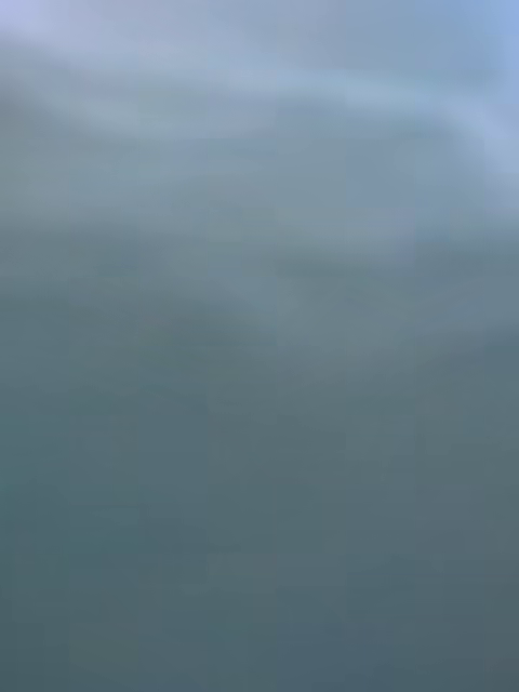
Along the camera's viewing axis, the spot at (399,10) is 9 cm out.
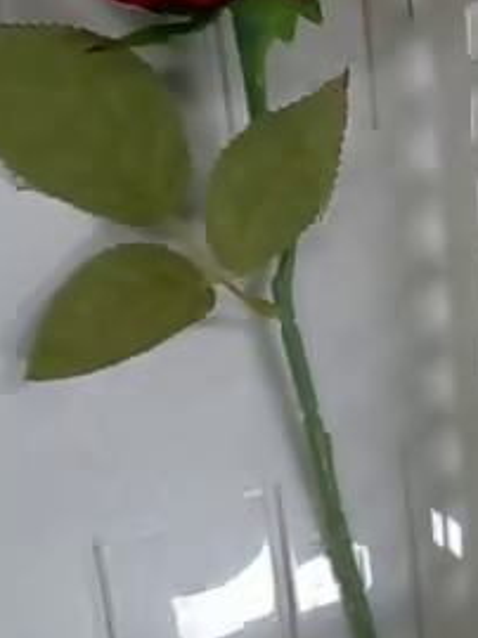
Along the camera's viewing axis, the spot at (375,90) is 28 cm out.
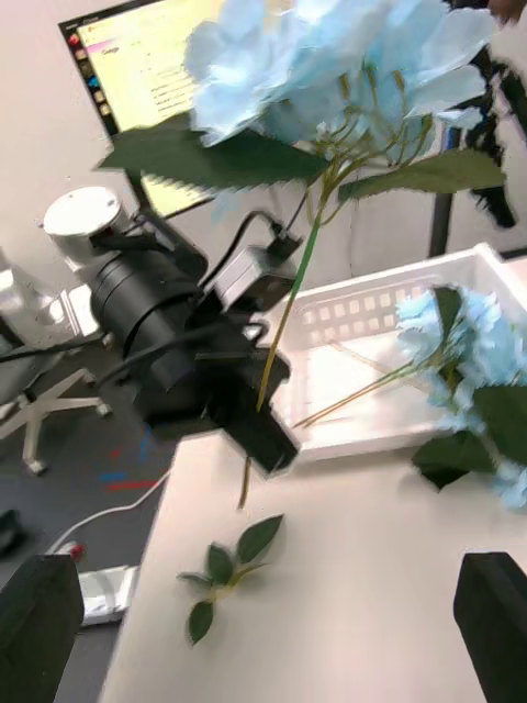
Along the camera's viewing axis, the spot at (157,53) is 101 cm out.
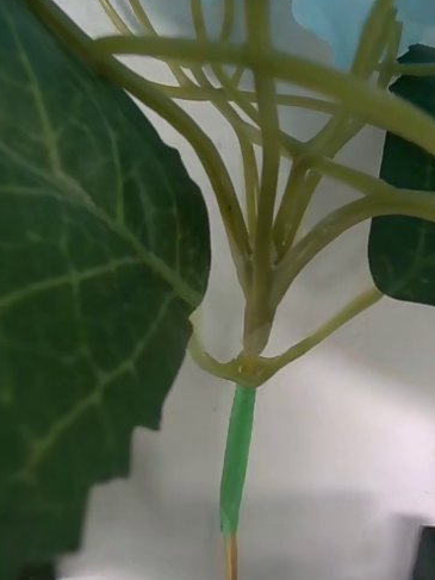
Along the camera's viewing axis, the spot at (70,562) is 11 cm out.
